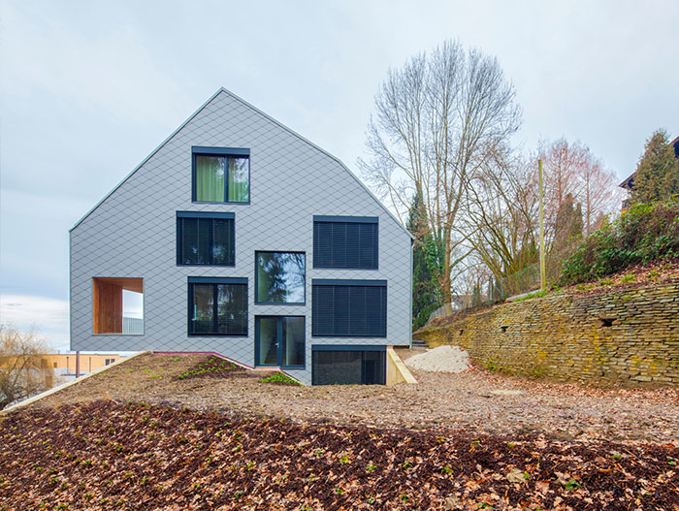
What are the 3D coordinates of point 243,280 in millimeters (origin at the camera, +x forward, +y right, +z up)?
(13117, -3265, -862)

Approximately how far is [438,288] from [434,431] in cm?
1730

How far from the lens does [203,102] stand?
43.9 ft

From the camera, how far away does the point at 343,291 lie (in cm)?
1338

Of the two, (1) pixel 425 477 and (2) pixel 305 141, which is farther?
(2) pixel 305 141

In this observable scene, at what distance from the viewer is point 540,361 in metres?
8.94

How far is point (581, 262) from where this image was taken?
35.7 ft

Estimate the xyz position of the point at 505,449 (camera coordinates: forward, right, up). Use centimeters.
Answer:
(349, 151, -177)

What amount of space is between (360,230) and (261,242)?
3.48m

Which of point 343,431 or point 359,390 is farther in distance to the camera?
point 359,390

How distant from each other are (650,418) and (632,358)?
2.93 metres

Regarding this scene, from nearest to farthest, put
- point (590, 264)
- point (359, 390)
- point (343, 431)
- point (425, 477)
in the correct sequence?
point (425, 477) < point (343, 431) < point (359, 390) < point (590, 264)

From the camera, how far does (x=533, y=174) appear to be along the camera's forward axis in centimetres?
1700

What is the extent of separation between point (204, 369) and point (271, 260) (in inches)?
175

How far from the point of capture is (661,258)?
884 centimetres

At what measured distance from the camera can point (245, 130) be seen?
44.5 ft

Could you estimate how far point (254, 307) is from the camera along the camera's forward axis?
13.0 m

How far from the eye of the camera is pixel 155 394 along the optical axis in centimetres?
729

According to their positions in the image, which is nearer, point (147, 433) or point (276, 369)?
point (147, 433)

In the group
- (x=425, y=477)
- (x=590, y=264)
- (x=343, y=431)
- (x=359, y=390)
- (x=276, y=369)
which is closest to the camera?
(x=425, y=477)

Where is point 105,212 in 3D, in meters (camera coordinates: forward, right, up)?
(13.10, -7.99, 1.46)

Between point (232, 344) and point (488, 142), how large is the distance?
1412 cm

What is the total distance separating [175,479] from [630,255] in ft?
35.5
